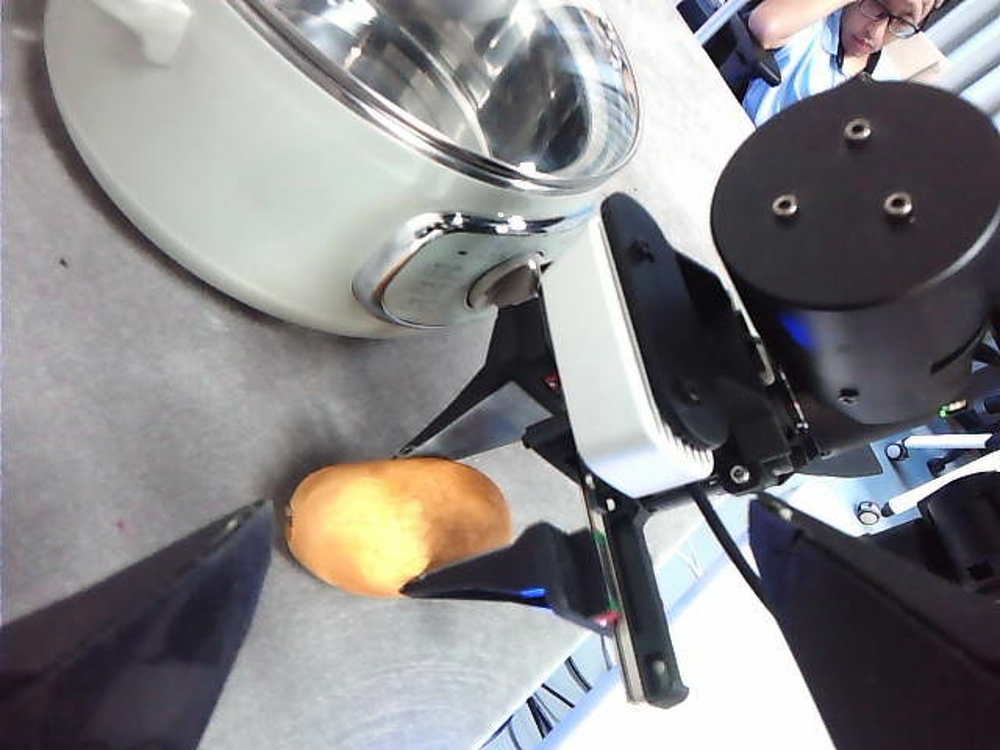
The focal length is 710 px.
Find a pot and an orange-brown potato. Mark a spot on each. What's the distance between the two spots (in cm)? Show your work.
Pot: pixel (341, 160), depth ≈ 24.3 cm
Orange-brown potato: pixel (372, 524), depth ≈ 25.5 cm
Difference across the image ≈ 12.7 cm
Depth difference = 25.5 - 24.3 = 1.2 cm
Straight-line distance = √(difference across the image² + depth difference²) = √(12.7² + 1.2²) = 12.8 cm
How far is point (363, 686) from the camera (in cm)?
28.2
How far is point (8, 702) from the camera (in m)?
0.071
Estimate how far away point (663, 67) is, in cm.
79.1
